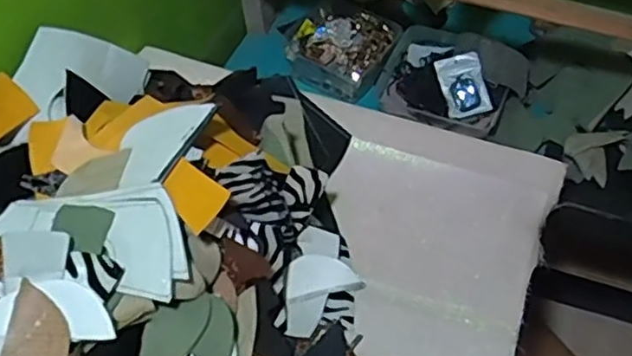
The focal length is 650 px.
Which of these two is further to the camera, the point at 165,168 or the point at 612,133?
the point at 612,133

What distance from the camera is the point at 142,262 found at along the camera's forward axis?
2.120ft

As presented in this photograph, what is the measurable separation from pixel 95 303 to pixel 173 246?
8.2 centimetres

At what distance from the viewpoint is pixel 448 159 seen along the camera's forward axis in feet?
2.713

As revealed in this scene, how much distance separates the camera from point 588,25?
2.707 ft

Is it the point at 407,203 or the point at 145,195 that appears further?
the point at 407,203

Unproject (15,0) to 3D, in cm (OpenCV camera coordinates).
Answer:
(-31.9, -19.3, 75.1)

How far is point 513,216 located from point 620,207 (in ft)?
0.736

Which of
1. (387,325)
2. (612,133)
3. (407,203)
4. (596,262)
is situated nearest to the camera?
(387,325)

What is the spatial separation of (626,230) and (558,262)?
1.195 feet

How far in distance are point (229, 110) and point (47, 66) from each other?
19.7cm

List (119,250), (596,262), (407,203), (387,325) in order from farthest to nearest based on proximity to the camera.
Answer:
1. (596,262)
2. (407,203)
3. (387,325)
4. (119,250)

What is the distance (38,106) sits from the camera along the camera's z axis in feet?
2.482

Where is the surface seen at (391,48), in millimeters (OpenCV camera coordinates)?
(127, -217, 1069)

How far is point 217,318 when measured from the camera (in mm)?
669

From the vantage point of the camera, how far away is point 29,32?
776 mm

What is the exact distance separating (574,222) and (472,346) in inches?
14.46

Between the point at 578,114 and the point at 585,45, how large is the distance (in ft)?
0.399

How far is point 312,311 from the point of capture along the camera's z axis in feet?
2.382

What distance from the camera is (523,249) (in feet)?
2.535

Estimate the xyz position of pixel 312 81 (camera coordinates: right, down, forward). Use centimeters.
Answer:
(-0.3, -15.9, 108.0)

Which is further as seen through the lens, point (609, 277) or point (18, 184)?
point (609, 277)

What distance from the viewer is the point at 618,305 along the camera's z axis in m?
1.438
